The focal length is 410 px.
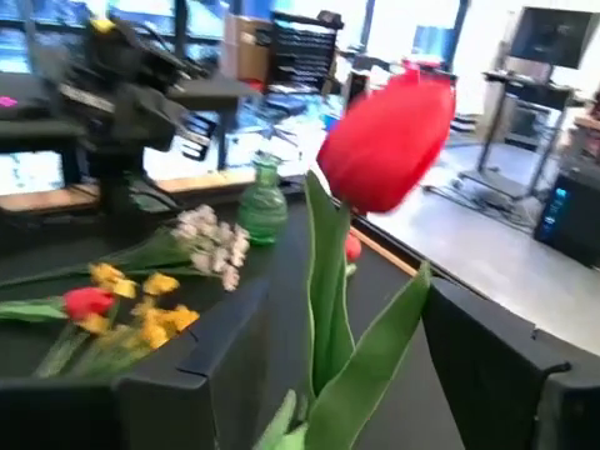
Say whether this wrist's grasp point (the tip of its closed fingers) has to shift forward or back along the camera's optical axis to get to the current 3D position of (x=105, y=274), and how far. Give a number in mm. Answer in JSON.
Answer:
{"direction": "forward", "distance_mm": 324}

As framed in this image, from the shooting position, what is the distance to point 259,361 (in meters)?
0.093

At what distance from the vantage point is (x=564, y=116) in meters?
3.007

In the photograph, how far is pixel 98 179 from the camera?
61.5 cm

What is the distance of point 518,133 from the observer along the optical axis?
4.509 metres

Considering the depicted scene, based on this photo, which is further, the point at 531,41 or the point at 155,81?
the point at 531,41

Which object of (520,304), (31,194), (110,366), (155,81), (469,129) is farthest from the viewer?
(469,129)

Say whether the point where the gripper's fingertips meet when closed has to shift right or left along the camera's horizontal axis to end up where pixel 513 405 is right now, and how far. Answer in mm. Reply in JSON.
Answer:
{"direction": "right", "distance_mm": 20}

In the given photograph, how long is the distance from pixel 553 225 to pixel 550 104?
36.46 inches

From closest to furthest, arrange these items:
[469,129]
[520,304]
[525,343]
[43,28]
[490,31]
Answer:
[525,343], [520,304], [43,28], [490,31], [469,129]

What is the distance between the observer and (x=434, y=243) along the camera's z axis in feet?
8.676

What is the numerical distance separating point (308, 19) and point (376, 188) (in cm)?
248.4

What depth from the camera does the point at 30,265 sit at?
53.9cm

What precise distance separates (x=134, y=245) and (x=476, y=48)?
16.412 feet

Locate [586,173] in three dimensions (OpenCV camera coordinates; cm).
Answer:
(191.7, -34.6, 260.2)

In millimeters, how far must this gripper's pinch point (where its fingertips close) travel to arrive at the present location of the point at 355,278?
496

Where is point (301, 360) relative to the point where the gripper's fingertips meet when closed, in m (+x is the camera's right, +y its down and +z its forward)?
(-0.013, 0.129, 0.332)

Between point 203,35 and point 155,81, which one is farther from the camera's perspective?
point 203,35

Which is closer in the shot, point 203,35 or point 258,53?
point 258,53

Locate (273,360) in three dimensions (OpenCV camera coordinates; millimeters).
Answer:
(-28, 145, 436)

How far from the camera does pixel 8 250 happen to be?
1.843 ft

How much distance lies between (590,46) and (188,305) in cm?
341.4

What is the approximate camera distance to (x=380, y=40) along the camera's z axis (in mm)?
4384

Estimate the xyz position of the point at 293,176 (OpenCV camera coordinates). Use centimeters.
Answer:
(-1.3, -10.5, 89.0)

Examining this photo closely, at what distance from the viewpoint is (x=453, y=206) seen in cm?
324.0

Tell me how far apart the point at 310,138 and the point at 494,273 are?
7.607 feet

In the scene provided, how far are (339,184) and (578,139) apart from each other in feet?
11.173
